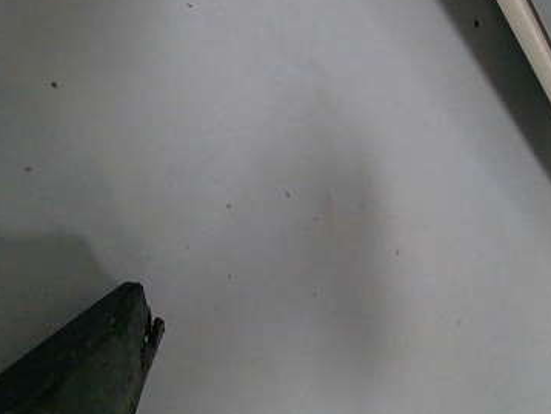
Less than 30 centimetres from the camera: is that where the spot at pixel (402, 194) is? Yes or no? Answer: yes
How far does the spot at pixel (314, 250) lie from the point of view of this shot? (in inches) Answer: ~5.8 inches
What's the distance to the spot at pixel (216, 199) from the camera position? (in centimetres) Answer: ~12.3 centimetres
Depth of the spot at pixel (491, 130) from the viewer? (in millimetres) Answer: ~237 millimetres
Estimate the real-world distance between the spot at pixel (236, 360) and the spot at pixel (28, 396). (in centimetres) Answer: ~5.5 centimetres
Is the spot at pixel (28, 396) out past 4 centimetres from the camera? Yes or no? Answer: yes
